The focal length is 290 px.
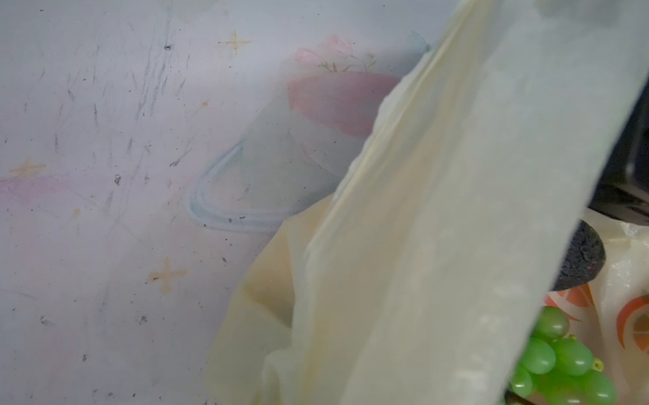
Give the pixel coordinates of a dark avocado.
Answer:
(581, 258)

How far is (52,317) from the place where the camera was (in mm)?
187

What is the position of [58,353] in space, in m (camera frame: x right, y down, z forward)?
(-0.164, 0.087, 0.178)

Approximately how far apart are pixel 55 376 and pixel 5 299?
0.06 metres

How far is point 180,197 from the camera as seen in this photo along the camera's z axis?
0.744ft

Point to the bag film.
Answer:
(445,231)

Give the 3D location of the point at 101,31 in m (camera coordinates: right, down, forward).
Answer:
(-0.202, -0.144, 0.292)

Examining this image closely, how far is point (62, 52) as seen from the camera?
27.8cm

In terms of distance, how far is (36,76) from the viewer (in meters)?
0.27

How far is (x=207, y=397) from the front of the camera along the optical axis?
0.564 feet

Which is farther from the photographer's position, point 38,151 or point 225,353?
point 38,151

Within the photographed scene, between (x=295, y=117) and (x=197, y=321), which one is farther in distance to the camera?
(x=295, y=117)

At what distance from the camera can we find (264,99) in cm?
27.2

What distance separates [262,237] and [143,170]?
106 mm

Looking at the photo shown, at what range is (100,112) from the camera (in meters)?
0.25

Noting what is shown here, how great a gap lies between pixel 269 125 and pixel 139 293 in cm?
15.5

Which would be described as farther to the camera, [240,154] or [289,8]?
[289,8]

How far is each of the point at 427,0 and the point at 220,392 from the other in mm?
409

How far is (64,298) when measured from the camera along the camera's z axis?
192mm
